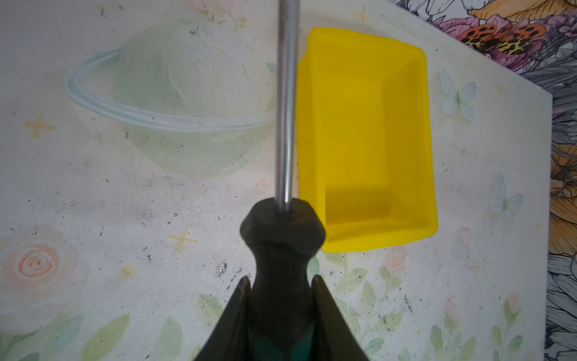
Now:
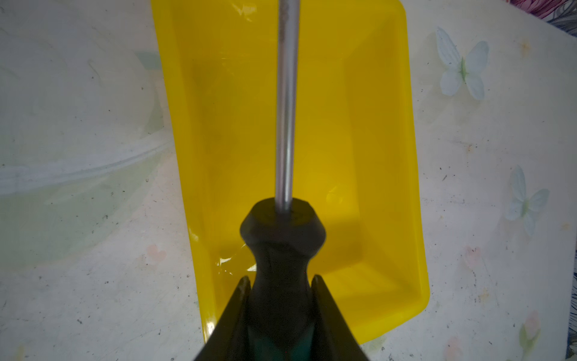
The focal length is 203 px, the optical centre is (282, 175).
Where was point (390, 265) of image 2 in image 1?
[411, 213]
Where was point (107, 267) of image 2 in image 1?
[237, 187]
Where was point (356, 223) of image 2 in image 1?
[385, 190]
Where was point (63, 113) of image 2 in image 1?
[226, 91]
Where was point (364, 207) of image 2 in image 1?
[392, 177]
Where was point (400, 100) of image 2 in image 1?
[421, 105]
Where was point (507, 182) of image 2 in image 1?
[491, 182]
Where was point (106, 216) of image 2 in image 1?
[241, 155]
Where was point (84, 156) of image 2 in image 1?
[234, 117]
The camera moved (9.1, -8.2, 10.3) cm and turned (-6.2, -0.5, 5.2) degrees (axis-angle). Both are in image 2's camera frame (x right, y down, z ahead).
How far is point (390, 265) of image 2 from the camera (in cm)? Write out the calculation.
Match in image 1: (411, 213)
Lens distortion: small
Without the rotation = (411, 213) rotated by (6.2, 0.5, -5.2) degrees = (414, 179)
Disparity in y = 179 − 265 = -86 px
Pixels from centre = 179 − 175 = 4 px
Depth = (focal length × move down − pixels from centre × move ahead) / disparity = (203 × (-8.2) − 4 × 10.3) / (-86) = (-1664.6 − 41.2) / (-86) = -1705.8 / (-86) = 19.8 cm
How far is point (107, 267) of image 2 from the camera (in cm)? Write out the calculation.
Match in image 1: (237, 187)
Lens distortion: small
Without the rotation = (237, 187) rotated by (6.2, 0.5, -5.2) degrees = (239, 169)
Disparity in x = 239 − 107 = 132 px
Pixels from centre = 239 − 282 = -43 px
Depth = (focal length × move right − pixels from centre × move ahead) / disparity = (203 × 9.1 − (-43) × 10.3) / 132 = (1847.3 − (-442.9)) / 132 = 2290.2 / 132 = 17.3 cm
